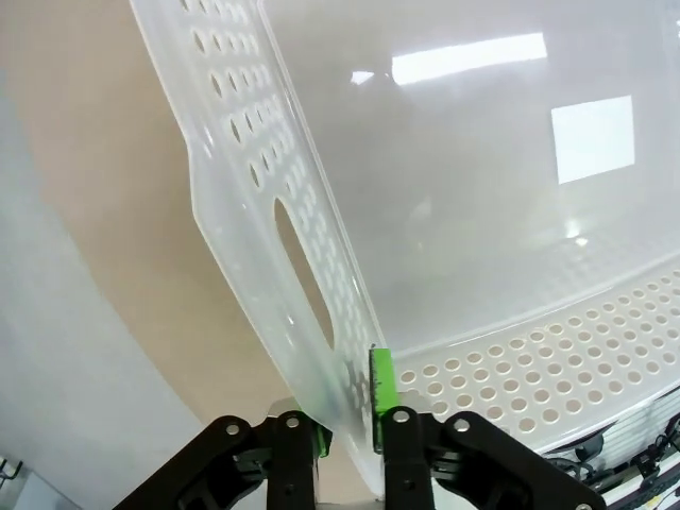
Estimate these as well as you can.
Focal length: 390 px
Depth of the spot at pixel (x=182, y=220) from the viewer? [metres] Digits only. 0.165
Is the spot at pixel (x=570, y=27) further back in the scene than the spot at pixel (x=457, y=380)? Reply YES or NO. NO
the spot at pixel (x=402, y=167) or the spot at pixel (x=424, y=492) nearer to camera spot at pixel (x=424, y=492)
Report the depth value at the spot at pixel (x=407, y=341). [metres] Digits only. 0.199
Please tell me the depth of the spot at pixel (x=481, y=323) as seen from the camera. [metres] Digits only. 0.194
Between the spot at pixel (x=407, y=341) and the spot at pixel (x=182, y=220), what's the distance? [metres] Digits only. 0.128
Tell me how far it is between the spot at pixel (x=481, y=323) and the spot at pixel (x=457, y=380). [metres] Digits only. 0.034
Estimate how far the spot at pixel (x=402, y=167) lies from the spot at pixel (x=424, y=492) in the physical scene. [metres] Digits only. 0.122
